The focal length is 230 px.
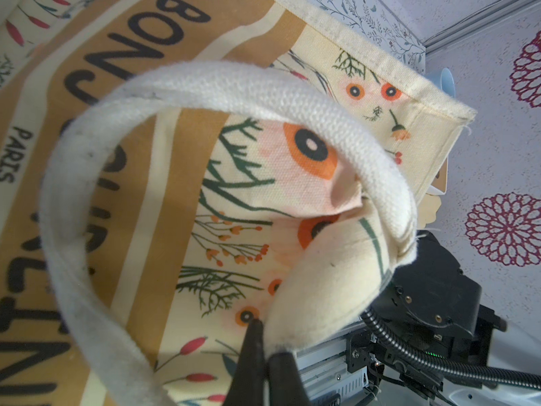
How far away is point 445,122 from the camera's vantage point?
18.8 cm

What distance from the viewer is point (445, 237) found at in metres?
0.690

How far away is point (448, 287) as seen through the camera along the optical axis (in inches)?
6.16

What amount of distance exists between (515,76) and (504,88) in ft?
0.092

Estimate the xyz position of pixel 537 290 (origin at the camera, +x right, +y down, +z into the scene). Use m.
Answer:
(0.622, 0.191, 0.538)

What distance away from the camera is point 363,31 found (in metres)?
0.486

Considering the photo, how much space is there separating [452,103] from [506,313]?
26.55 inches

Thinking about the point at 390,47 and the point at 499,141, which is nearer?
the point at 390,47

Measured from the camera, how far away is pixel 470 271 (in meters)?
0.636

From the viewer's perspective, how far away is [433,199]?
0.618 meters

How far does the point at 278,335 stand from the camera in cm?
7.8

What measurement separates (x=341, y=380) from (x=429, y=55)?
2.846 ft

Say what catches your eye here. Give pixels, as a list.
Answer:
- looped handle (205, 88)

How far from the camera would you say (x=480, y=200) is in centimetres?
63.1

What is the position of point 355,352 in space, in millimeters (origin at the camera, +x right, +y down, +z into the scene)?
(164, 271, 444)

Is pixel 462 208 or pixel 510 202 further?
pixel 462 208

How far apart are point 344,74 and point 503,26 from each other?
79.8 cm

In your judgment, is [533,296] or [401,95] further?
[533,296]
